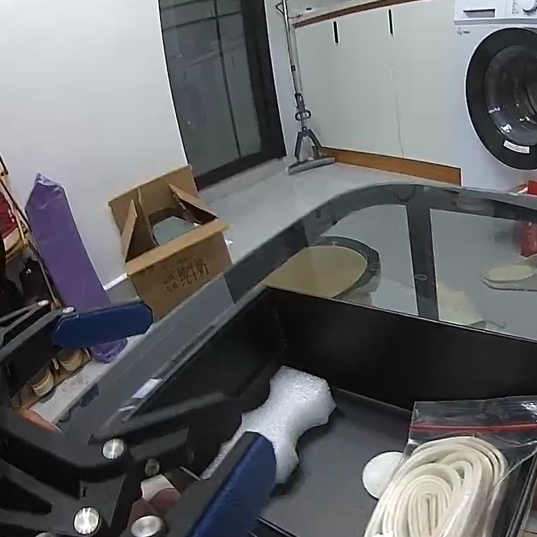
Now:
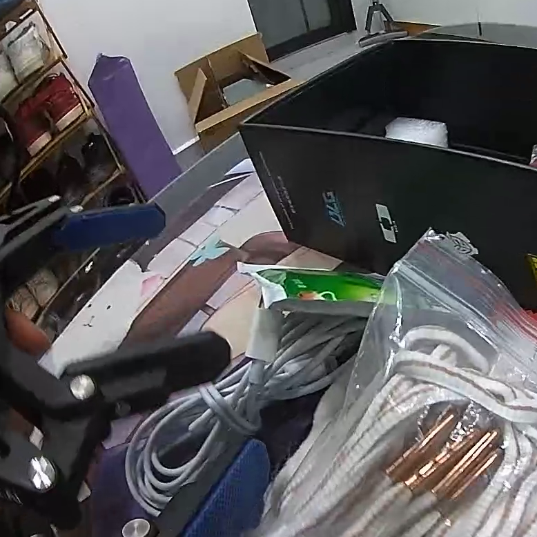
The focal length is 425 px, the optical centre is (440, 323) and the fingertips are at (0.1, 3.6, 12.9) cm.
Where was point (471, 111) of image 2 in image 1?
[355, 361]
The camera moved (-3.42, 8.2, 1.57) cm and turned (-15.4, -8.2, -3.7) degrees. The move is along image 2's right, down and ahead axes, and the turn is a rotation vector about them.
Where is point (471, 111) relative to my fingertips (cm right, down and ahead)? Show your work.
In image 1: (355, 361)
Lens distortion: too large to triangulate
Depth by eye ≈ 22.9 cm
Right of the camera ≈ 1.8 cm
Down from the camera ≈ -12.6 cm
Offset = (right, down, depth) − fingertips = (1.8, -12.6, 22.9) − (0.1, 3.6, 12.9) = (1.7, -16.2, 10.0) cm
Is that point where the fingertips would close? no
